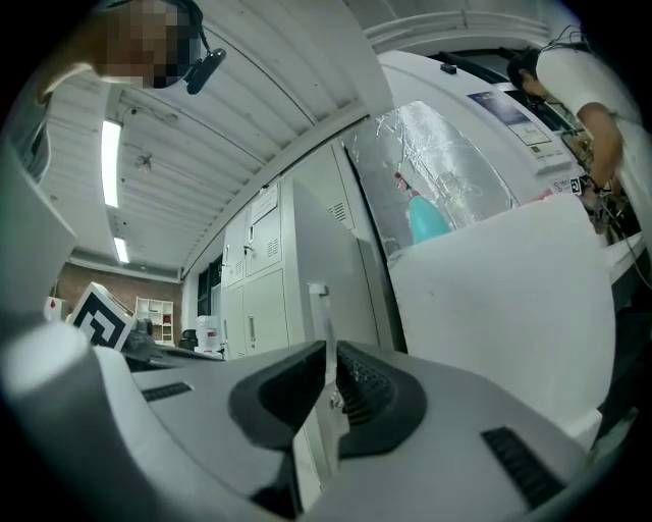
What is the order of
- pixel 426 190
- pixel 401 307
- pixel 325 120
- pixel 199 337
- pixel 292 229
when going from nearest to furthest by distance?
pixel 292 229 → pixel 401 307 → pixel 426 190 → pixel 325 120 → pixel 199 337

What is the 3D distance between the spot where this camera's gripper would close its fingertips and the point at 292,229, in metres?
0.11

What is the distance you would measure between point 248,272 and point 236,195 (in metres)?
1.82

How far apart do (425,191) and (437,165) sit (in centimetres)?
10.9

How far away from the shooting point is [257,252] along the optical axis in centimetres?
65.2

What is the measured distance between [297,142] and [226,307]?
1639 mm

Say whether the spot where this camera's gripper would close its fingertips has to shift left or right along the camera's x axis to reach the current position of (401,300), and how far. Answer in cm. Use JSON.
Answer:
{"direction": "right", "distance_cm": 14.1}

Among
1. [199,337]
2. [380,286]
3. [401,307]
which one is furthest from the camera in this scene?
[199,337]

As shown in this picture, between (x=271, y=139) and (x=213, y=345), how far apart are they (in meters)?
2.45

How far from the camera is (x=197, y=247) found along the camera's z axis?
270.2 centimetres

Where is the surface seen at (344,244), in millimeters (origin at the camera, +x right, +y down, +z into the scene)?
(32, -35, 293)

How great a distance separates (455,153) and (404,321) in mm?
536

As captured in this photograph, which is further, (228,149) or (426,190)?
(228,149)

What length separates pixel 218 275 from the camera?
2742 millimetres

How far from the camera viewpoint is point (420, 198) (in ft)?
1.05

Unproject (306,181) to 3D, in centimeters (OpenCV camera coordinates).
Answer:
(-8.7, -32.0, 56.9)

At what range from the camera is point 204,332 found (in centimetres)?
147.1

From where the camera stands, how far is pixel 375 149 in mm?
514

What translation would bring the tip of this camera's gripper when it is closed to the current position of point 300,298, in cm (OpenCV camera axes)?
(-2.0, -1.9, 3.8)

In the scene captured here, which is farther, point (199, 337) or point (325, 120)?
point (199, 337)

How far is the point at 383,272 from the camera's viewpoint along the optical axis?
1.268 ft

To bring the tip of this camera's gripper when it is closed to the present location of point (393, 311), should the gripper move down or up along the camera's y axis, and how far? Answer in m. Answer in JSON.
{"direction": "down", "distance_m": 0.061}

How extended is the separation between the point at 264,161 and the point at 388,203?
1760 millimetres

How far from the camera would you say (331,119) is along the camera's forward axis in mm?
1155

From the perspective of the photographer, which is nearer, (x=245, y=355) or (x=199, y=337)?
(x=245, y=355)

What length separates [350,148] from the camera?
0.58m

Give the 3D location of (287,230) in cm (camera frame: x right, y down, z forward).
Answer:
(-4.6, -3.6, 17.2)
